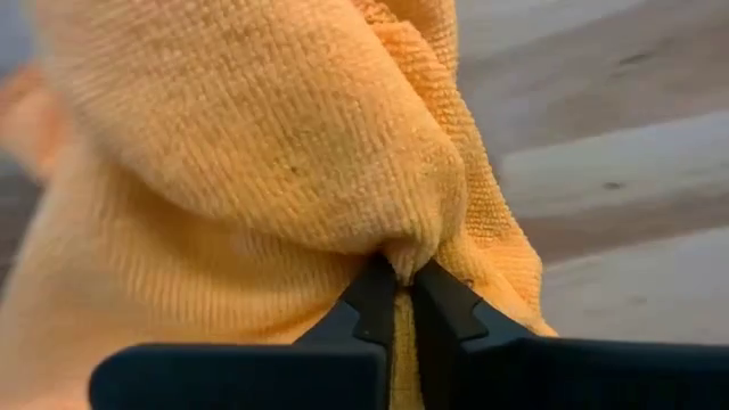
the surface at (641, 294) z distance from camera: 5.6 in
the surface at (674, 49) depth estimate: 4.6 in
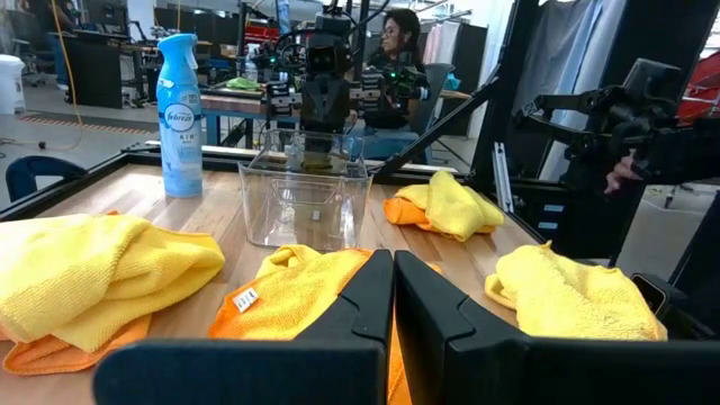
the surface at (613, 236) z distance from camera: 93.8 in
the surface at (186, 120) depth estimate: 21.4 in
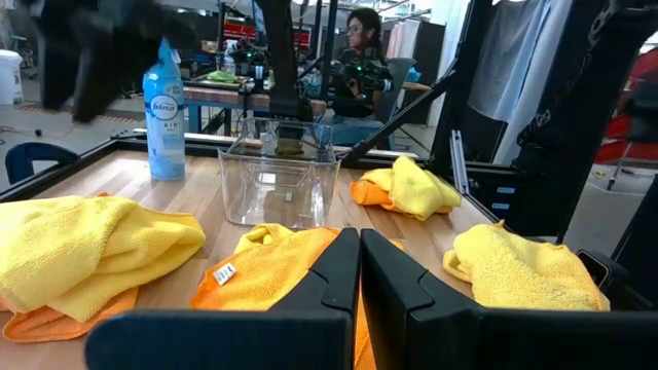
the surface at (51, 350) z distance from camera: 10.3 in
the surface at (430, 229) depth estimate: 21.0 in
